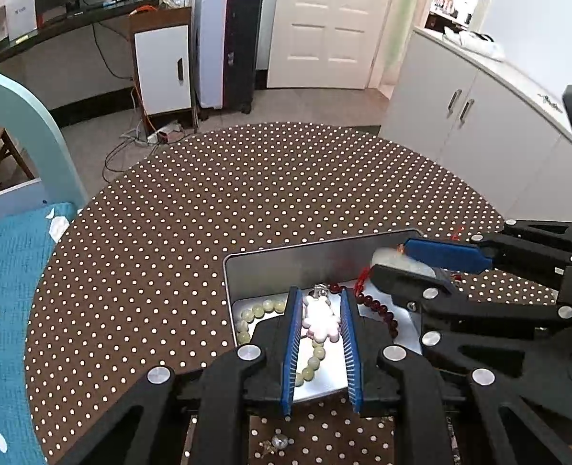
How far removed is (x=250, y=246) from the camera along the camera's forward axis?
0.881ft

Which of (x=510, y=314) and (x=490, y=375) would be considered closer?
(x=490, y=375)

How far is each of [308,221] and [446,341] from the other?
213 millimetres

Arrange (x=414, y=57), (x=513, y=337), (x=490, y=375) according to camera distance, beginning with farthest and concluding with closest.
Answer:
(x=414, y=57) → (x=513, y=337) → (x=490, y=375)

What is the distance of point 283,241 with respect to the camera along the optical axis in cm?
27.5

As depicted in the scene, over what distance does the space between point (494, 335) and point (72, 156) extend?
1.991 meters

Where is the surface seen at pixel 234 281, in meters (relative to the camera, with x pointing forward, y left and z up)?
(0.203, 0.037, -0.034)

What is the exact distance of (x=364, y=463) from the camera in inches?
6.14

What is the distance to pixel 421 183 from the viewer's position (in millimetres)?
350

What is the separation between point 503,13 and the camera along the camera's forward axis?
83.4 centimetres

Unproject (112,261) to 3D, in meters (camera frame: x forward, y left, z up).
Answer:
(0.243, 0.165, -0.028)

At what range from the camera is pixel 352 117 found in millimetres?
1857

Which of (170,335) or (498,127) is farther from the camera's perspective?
(498,127)

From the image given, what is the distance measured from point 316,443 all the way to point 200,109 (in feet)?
5.820

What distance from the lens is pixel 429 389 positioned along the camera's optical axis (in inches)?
2.32

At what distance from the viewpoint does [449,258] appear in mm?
150

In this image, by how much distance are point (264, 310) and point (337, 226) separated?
117 mm

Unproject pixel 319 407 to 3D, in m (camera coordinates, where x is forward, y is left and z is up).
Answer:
(0.184, -0.020, -0.126)

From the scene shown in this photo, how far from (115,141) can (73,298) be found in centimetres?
165.2

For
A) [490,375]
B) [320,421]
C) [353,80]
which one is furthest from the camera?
[353,80]

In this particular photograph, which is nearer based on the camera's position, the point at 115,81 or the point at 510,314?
the point at 510,314

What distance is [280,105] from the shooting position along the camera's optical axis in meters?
1.852

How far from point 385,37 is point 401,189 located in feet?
7.094
